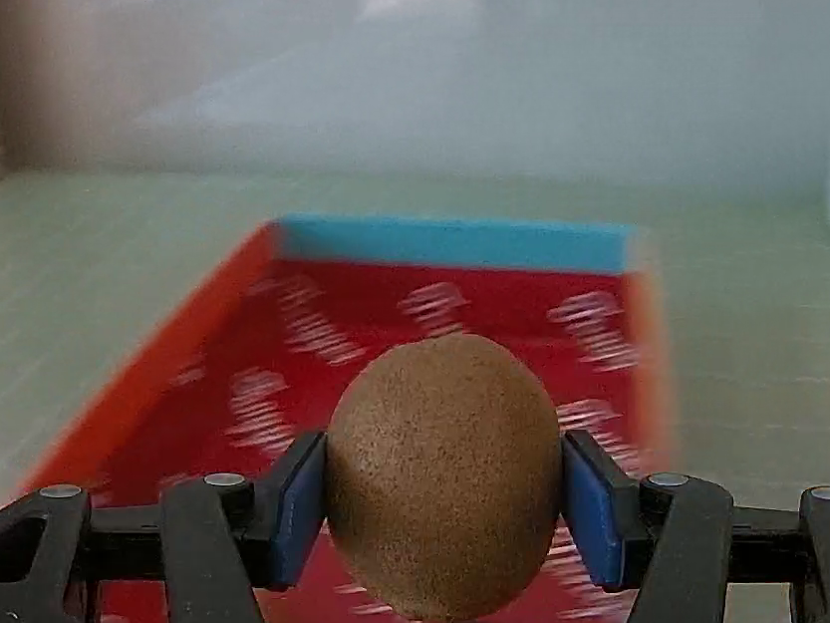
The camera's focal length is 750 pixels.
The brown kiwi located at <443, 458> is placed, relative to the long red-lined box located at <255, 359>, to the right in this shot.
The depth of the long red-lined box located at <255, 359> relative to the brown kiwi, from the camera's perspective: farther.
